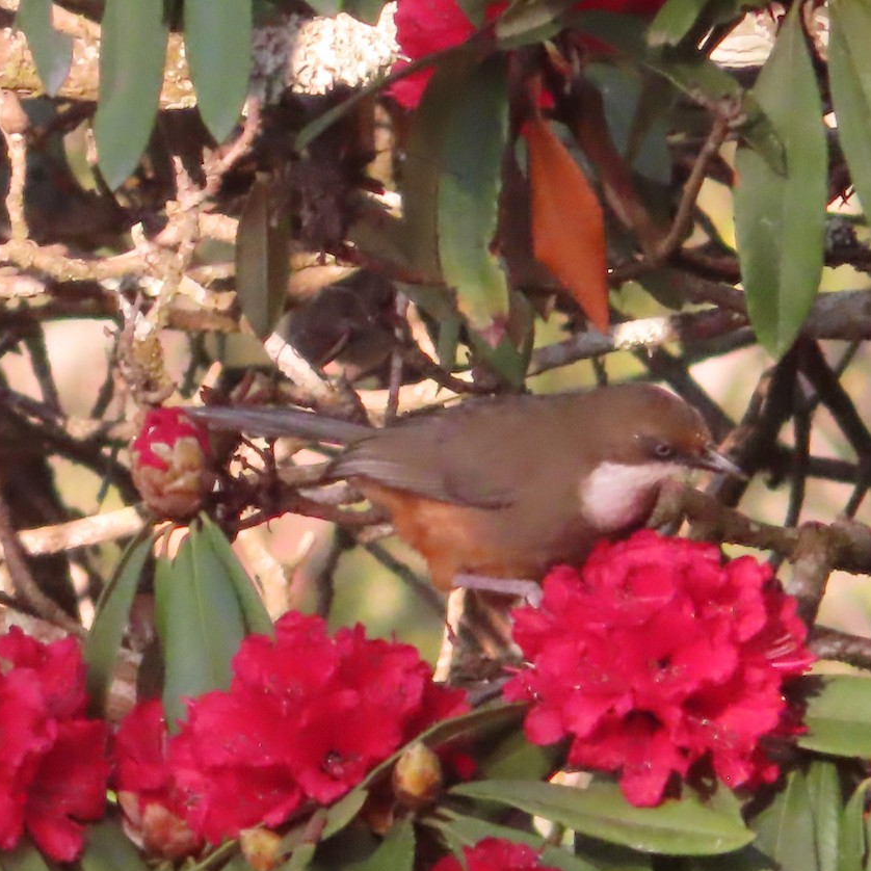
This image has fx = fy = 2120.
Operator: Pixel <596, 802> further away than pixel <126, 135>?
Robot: No.
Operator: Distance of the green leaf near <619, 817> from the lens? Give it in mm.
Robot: 847
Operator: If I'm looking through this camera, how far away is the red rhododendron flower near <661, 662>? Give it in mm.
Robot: 842
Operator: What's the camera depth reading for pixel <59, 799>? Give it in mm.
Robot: 903
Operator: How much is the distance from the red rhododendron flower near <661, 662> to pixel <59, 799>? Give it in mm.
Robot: 264
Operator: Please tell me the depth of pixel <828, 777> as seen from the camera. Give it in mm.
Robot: 873
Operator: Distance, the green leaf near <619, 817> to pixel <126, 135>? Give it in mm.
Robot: 399
